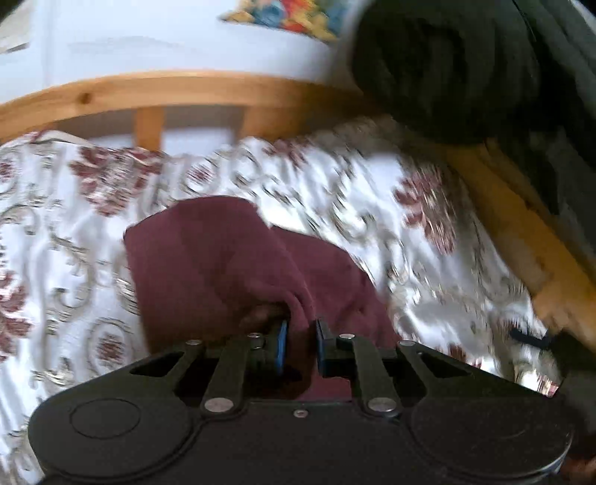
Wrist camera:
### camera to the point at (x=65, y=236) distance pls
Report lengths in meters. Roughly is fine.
Somewhere near 0.28 m.

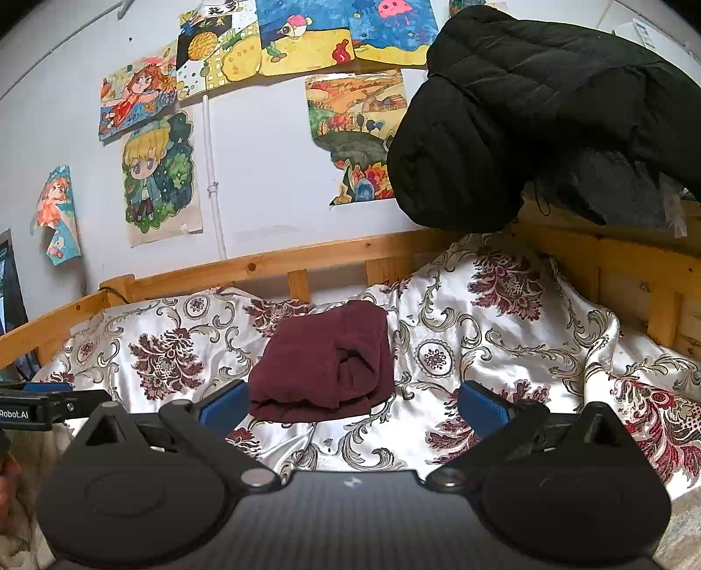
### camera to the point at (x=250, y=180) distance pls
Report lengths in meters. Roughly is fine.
Somewhere near 0.75 m.

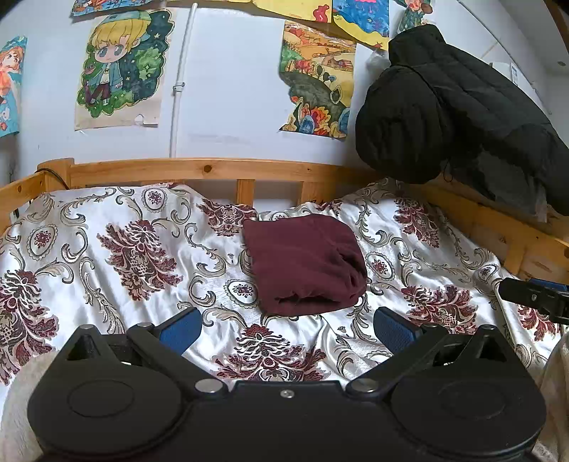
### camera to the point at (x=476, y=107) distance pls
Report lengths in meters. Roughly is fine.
Somewhere near 0.42 m.

